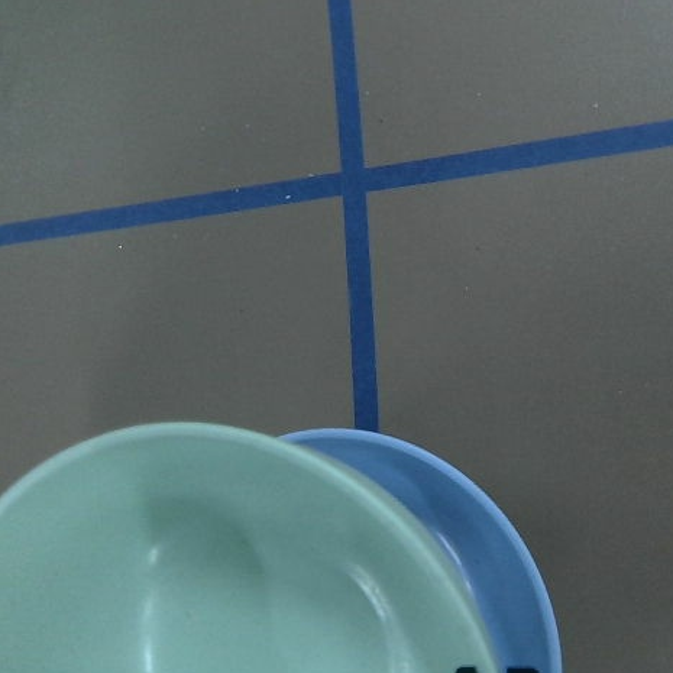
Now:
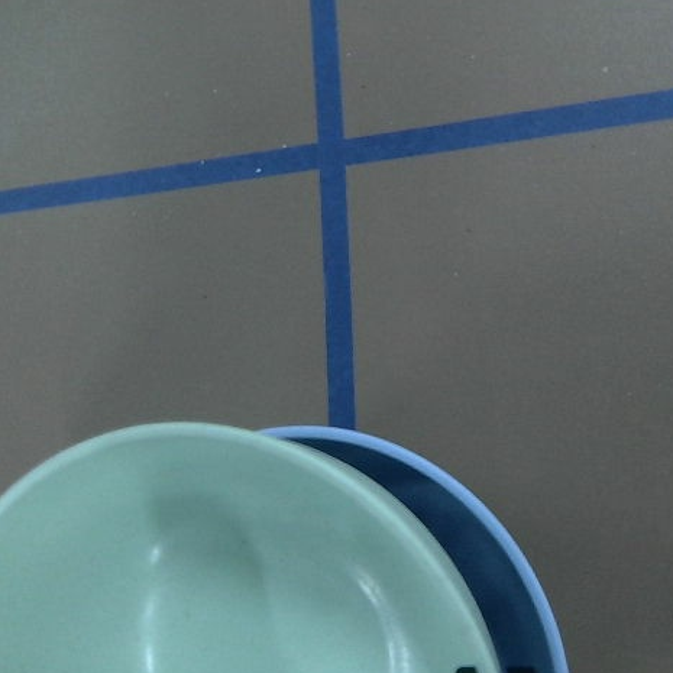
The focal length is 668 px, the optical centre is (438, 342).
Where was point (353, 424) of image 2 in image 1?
[376, 424]
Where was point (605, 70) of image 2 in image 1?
[596, 105]
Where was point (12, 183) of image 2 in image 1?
[61, 209]
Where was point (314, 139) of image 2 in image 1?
[338, 169]
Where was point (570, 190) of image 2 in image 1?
[567, 212]
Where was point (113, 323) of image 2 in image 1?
[157, 335]
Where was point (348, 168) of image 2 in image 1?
[368, 194]
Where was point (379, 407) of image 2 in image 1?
[400, 407]
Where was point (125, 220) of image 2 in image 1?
[166, 243]
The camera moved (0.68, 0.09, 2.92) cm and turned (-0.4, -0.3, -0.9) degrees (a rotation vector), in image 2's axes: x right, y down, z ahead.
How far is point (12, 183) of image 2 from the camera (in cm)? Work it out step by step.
Same point in image 1: (61, 209)
Lens distortion: small
Corrected for the turn = (61, 209) rotated by (0.4, 0.3, 0.9) degrees = (67, 199)
Parallax in x = 67 - 12 = 55 px
Pixels from centre = 67 - 438 = -371 px
Depth = (focal length * move right - pixels from centre * move ahead) / parallax = (668 * 0.68 - (-371) * 2.92) / 55 = (454.24 - (-1083.32)) / 55 = 1537.56 / 55 = 28.0 cm
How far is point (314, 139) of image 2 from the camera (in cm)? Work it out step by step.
Same point in image 1: (338, 169)
Lens distortion: small
Corrected for the turn = (338, 169) rotated by (0.4, 0.3, 0.9) degrees = (344, 163)
Parallax in x = 344 - 314 = 30 px
Pixels from centre = 344 - 438 = -94 px
Depth = (focal length * move right - pixels from centre * move ahead) / parallax = (668 * 0.68 - (-94) * 2.92) / 30 = (454.24 - (-274.48)) / 30 = 728.72 / 30 = 24.3 cm
